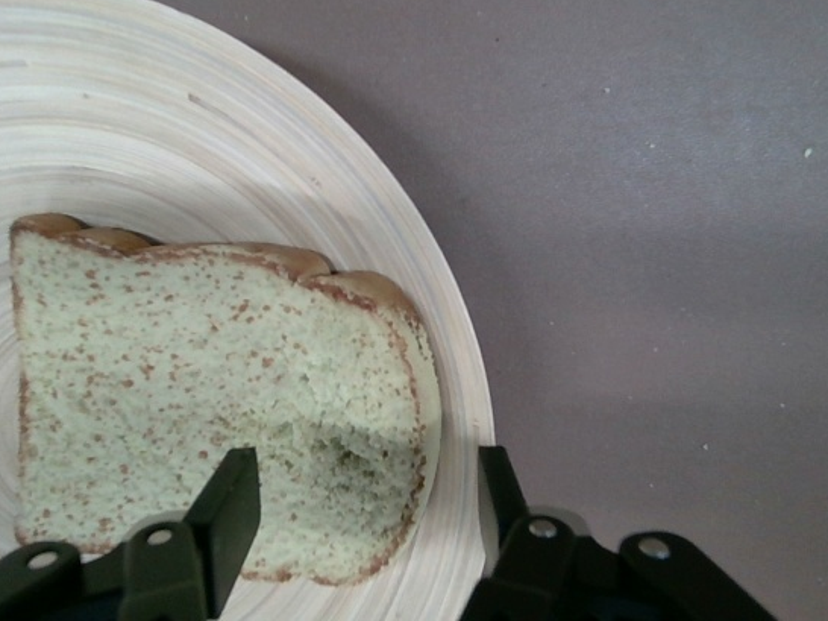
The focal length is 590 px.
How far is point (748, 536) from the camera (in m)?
0.223
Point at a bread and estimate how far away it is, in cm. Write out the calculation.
Location: (175, 354)
Edge pixels: (22, 377), (439, 436)
Size in the image = sqrt((439 - 22)^2 + (436 - 377)^2) = 421 px
Real size: about 13.8 cm
Distance = focal length * real size / size in the image = 590 * 13.8 / 421 = 19.3 cm
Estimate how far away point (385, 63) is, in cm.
20.7
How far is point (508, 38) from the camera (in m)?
0.204
